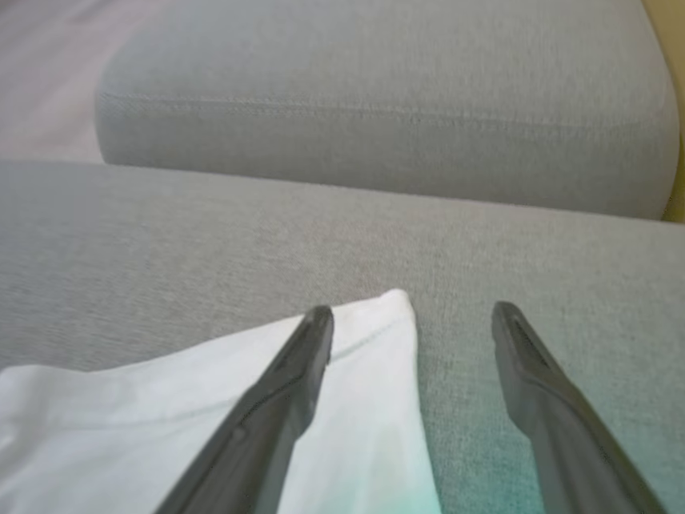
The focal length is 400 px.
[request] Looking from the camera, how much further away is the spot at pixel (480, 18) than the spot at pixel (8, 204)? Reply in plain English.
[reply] I'd say 3.6 in.
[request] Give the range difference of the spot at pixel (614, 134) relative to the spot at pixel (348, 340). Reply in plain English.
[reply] Depth difference is 5.4 in.
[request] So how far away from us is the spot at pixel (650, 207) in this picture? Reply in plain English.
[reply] It's about 11.6 in away.
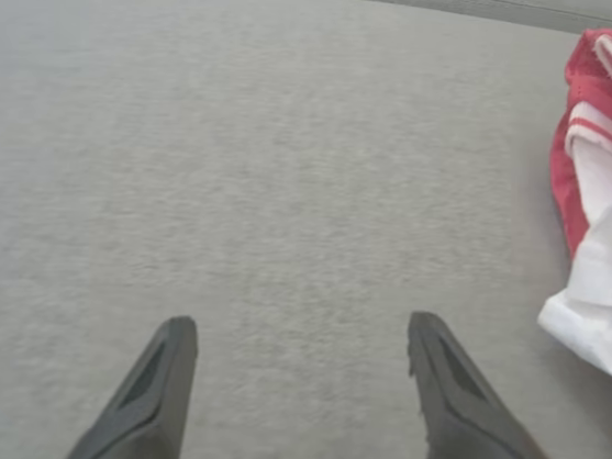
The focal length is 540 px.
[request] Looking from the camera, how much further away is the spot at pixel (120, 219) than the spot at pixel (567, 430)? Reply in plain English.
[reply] I'd say 1.5 in.
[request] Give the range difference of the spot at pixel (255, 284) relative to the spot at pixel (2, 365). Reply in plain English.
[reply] Depth difference is 1.1 in.
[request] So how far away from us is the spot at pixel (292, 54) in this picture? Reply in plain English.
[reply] It's about 11.1 in away.
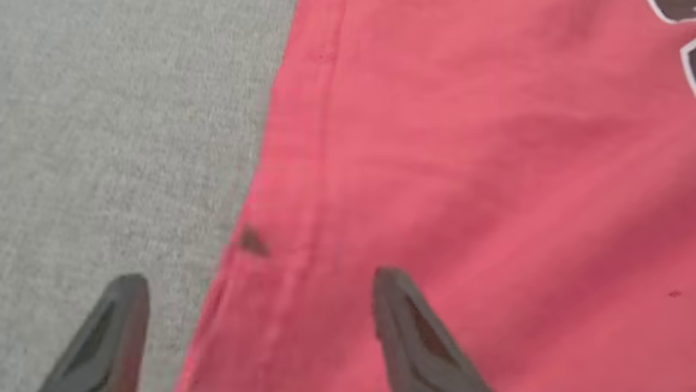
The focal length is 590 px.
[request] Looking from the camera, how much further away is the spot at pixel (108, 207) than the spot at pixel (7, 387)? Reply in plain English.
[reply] I'd say 1.2 in.
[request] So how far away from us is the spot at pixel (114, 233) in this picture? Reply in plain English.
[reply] It's about 5.4 in away.
